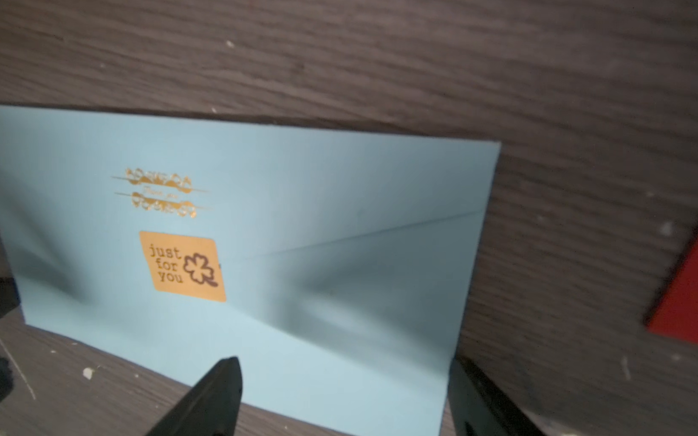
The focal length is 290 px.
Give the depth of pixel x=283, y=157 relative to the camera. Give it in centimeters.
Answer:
Its depth is about 8.9 cm.
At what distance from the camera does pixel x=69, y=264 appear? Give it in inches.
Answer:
It's 5.4 in away.
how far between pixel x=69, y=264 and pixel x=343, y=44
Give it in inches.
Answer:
approx 6.3 in
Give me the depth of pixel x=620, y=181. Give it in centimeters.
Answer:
6.6 cm.
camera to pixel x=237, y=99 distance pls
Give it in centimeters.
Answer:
It's 8.7 cm away.
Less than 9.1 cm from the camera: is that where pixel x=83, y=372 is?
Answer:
no
